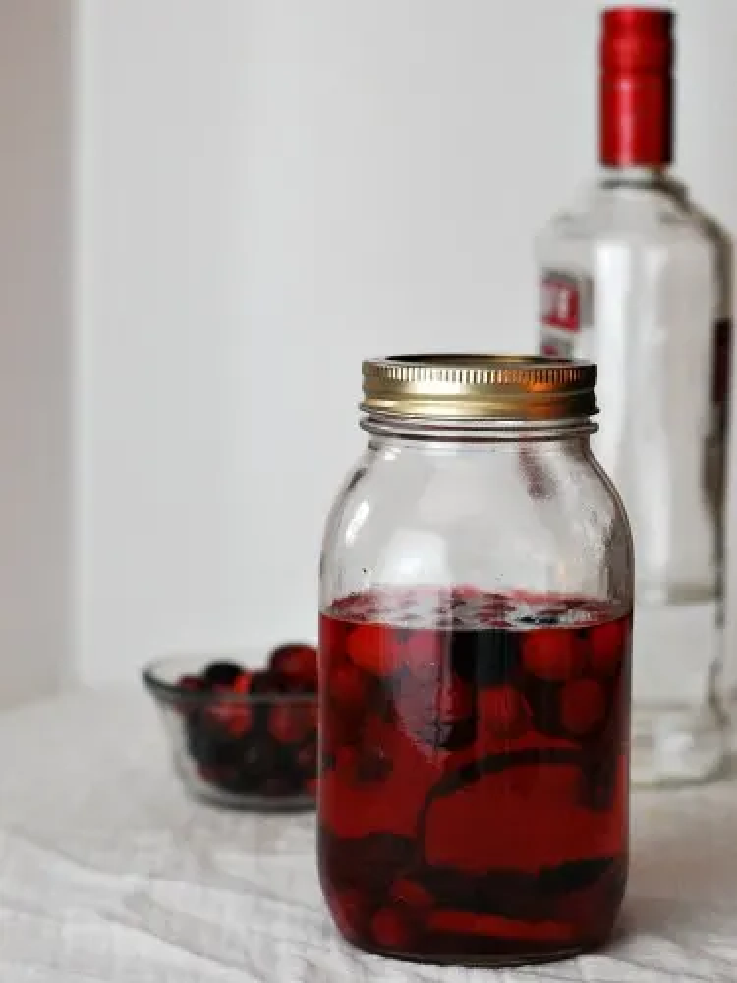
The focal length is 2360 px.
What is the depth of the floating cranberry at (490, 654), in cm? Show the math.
Endpoints: (451, 657), (521, 657)
Actual size ≈ 2.1 cm
Size in the image = 521 − 451 = 70 px
Distance = focal length × actual size ÷ size in the image = 2360 × 2.1 ÷ 70 = 70.8 cm
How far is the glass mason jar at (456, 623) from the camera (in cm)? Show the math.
Endpoints: (475, 355), (475, 964)
Actual size ≈ 18.7 cm
Size in the image = 964 − 355 = 609 px
Distance = focal length × actual size ÷ size in the image = 2360 × 18.7 ÷ 609 = 72.5 cm
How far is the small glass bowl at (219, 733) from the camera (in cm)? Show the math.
Endpoints: (151, 697), (317, 698)
Actual size ≈ 6.4 cm
Size in the image = √((317 − 151)² + (698 − 697)²) = 166 px
Distance = focal length × actual size ÷ size in the image = 2360 × 6.4 ÷ 166 = 91.0 cm
